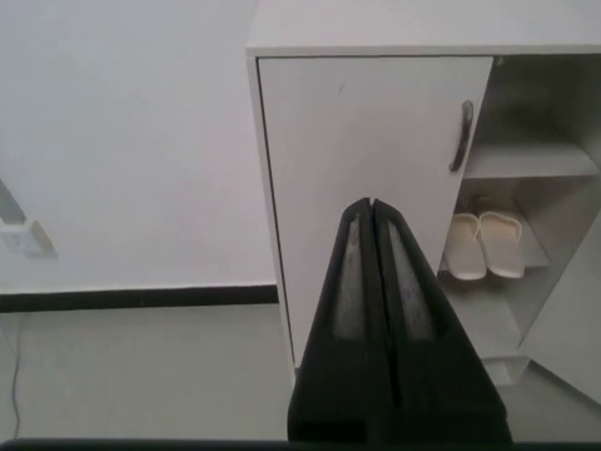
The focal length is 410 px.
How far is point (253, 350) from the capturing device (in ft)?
3.651

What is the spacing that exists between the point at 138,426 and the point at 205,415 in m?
0.155

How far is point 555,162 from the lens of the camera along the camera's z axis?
26.00 inches

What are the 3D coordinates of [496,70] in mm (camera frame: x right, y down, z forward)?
(371, -293, 749)

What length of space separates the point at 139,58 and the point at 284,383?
31.06 inches

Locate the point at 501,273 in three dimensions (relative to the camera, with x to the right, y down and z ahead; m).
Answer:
(0.383, 0.092, 0.753)

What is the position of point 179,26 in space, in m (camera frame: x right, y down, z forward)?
(-0.202, -0.335, 0.719)

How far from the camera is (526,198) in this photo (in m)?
0.882

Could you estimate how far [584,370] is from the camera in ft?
2.581

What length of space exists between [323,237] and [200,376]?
0.648m

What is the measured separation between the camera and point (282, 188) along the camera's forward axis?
1.805ft

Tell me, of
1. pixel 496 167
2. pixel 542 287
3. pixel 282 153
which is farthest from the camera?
pixel 542 287

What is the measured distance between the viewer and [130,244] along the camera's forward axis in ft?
3.505

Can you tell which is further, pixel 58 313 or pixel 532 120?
pixel 58 313

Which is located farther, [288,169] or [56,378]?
[56,378]

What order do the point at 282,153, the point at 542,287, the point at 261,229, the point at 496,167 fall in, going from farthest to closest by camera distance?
the point at 261,229 → the point at 542,287 → the point at 496,167 → the point at 282,153

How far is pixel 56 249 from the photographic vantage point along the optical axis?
1.085 meters

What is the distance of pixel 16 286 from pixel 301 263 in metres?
0.930

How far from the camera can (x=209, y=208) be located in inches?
38.75

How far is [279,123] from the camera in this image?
48.6 cm

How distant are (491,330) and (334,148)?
2.261 ft

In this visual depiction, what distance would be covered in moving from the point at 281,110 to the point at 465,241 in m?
0.526

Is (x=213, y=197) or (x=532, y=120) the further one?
(x=213, y=197)
